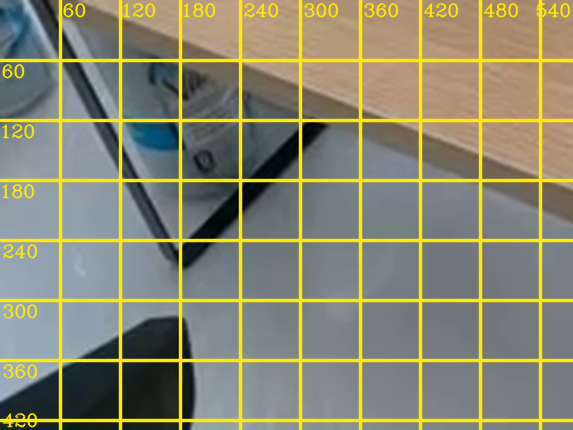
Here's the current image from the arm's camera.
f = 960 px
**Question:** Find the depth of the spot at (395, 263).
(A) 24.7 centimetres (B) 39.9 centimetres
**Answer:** (B)

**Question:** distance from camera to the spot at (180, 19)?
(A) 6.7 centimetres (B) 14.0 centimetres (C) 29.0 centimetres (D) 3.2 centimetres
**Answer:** (C)

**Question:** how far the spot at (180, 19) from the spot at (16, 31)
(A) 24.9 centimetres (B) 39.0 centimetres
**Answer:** (A)

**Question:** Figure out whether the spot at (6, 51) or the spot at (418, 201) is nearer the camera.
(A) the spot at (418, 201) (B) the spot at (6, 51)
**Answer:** (A)

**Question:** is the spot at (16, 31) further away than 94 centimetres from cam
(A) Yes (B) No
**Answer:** (B)

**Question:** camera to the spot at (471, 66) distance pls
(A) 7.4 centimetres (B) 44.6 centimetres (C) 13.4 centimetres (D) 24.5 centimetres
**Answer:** (D)

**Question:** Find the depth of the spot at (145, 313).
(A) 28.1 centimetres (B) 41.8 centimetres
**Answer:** (B)

